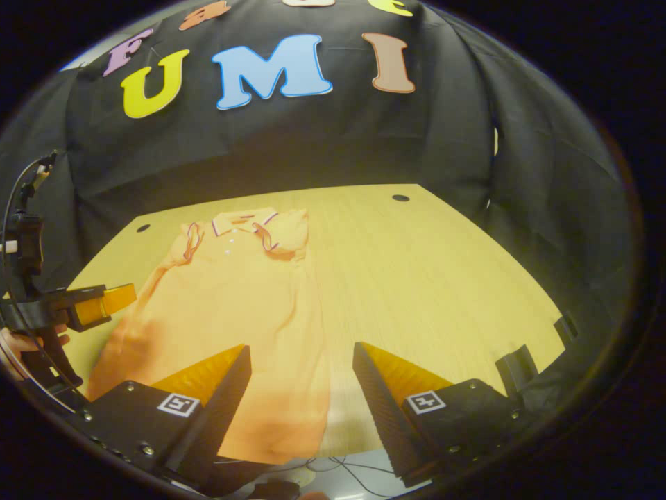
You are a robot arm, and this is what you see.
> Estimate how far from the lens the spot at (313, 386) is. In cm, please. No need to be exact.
20 centimeters.
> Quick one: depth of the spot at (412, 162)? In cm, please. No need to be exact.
70 centimeters.
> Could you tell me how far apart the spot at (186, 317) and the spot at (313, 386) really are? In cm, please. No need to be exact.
22 centimeters.
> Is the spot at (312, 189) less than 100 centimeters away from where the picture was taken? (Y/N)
Y.
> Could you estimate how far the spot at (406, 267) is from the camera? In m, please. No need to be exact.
0.38 meters.
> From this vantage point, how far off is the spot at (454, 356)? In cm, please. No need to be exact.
23 centimeters.
